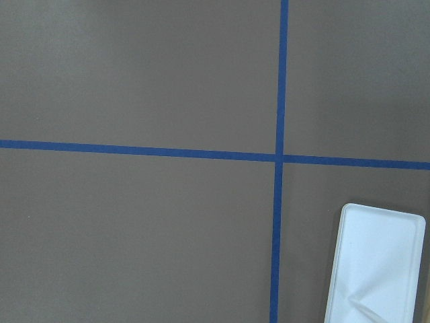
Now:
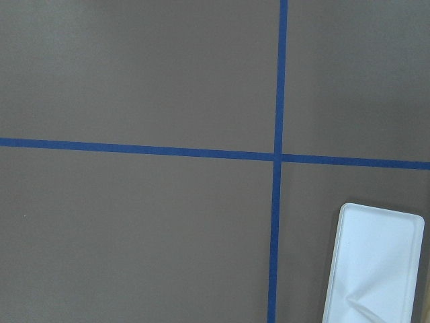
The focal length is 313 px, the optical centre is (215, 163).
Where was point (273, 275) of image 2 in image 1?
[275, 275]
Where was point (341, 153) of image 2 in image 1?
[342, 154]
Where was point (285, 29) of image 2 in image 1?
[285, 31]
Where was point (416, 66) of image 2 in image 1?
[417, 67]
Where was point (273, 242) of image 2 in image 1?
[274, 243]
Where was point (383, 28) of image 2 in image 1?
[384, 30]
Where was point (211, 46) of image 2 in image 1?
[213, 49]
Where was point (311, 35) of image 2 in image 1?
[311, 37]
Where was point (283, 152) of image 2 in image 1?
[284, 153]
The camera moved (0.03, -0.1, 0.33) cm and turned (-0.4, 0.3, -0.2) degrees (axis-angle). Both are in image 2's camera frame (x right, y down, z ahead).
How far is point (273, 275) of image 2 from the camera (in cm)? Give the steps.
In image 1: (275, 275)
Lens distortion: small
With the camera's turn undone = (275, 275) rotated by (0.4, -0.3, 0.2) degrees = (273, 273)
Parallax in y = 273 − 275 = -2 px, too small to triangulate
Depth by eye ≈ 38.8 cm
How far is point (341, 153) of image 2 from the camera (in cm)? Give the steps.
In image 1: (342, 154)
Lens distortion: small
With the camera's turn undone = (342, 154) rotated by (0.4, -0.3, 0.2) degrees = (340, 152)
Parallax in x = 340 − 341 = -1 px, too small to triangulate
Depth by eye ≈ 39.9 cm
